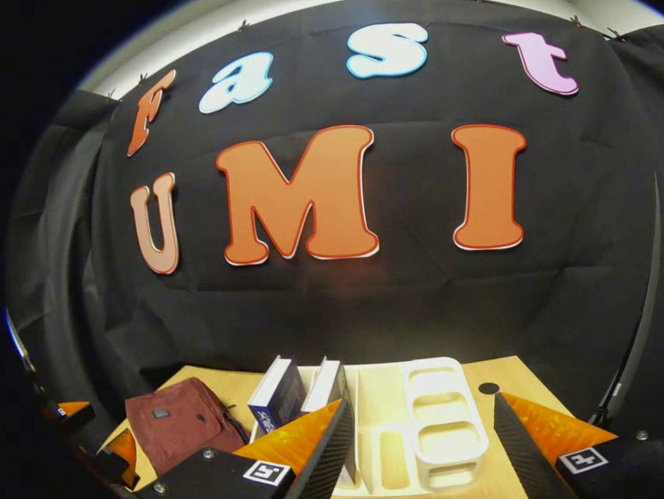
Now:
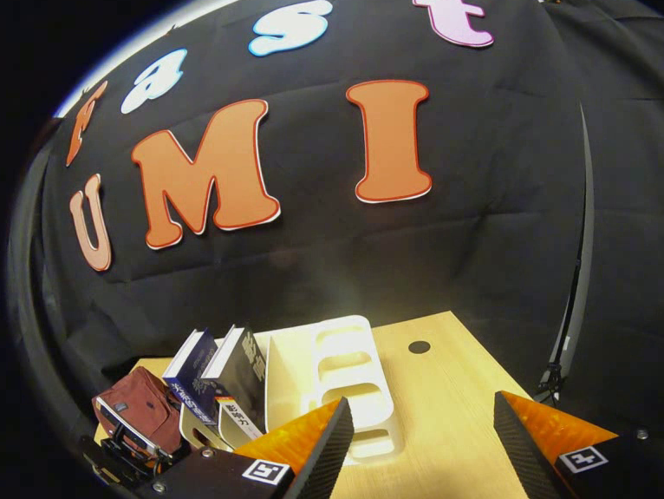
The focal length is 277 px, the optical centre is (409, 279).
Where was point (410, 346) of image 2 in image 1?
[480, 387]
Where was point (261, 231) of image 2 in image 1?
[355, 264]
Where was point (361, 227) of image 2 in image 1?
[454, 271]
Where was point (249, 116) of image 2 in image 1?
[353, 144]
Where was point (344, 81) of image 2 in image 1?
[449, 120]
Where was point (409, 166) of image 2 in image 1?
[505, 216]
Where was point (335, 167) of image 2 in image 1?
[437, 210]
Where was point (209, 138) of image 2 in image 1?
[308, 160]
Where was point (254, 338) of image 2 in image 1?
[344, 370]
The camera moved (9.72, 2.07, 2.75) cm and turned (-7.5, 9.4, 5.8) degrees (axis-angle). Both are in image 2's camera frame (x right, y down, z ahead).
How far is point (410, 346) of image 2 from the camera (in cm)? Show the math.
Same point in image 1: (480, 387)
Lens distortion: too large to triangulate
Depth by eye ≈ 65.5 cm
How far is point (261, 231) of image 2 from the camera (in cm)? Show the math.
Same point in image 1: (355, 264)
Lens distortion: too large to triangulate
Depth by eye ≈ 50.6 cm
